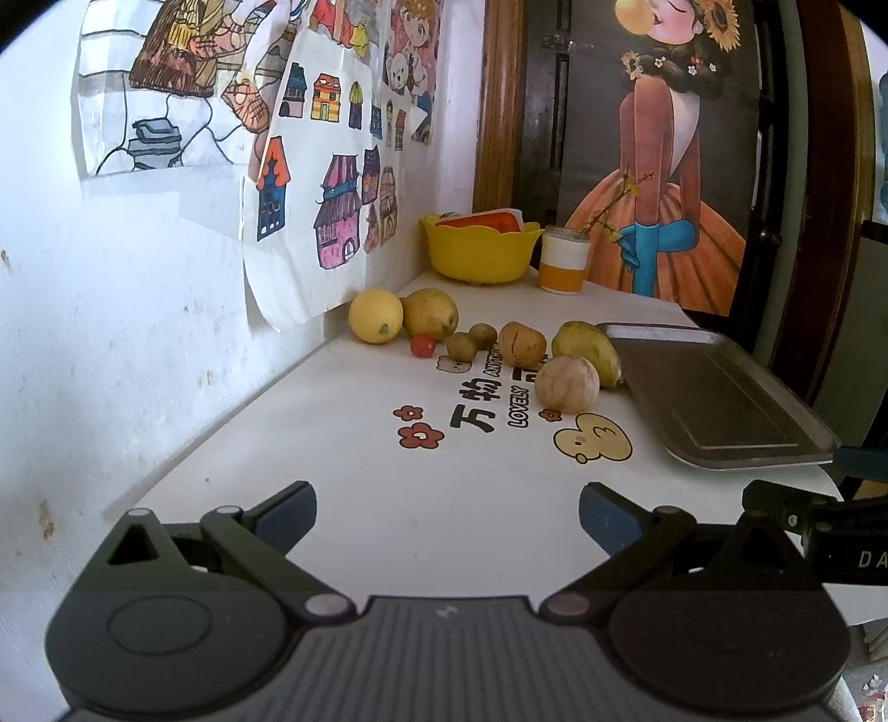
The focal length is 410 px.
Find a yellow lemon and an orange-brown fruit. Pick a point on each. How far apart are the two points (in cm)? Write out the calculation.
Yellow lemon: at (376, 316), depth ≈ 39.1 cm
Orange-brown fruit: at (520, 345), depth ≈ 37.1 cm
Difference in the image plane ≈ 13.9 cm
Depth difference = 39.1 - 37.1 = 2.0 cm
Total distance = sqrt(difference in the image plane^2 + depth difference^2) = sqrt(13.9^2 + 2.0^2) = 14.0 cm
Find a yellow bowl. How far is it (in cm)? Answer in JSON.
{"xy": [479, 250], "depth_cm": 60.4}
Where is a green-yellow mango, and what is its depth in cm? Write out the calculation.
Pixel: (587, 345)
Edges: (557, 331), (621, 370)
Span in pixels = sqrt((621 - 557)^2 + (370 - 331)^2) = 75 px
Actual span ≈ 6.8 cm
Depth = focal length * actual span / span in pixels = 410 * 6.8 / 75 = 37.2 cm
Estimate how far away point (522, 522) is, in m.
0.213
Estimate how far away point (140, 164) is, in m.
0.148
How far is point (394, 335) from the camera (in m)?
0.413
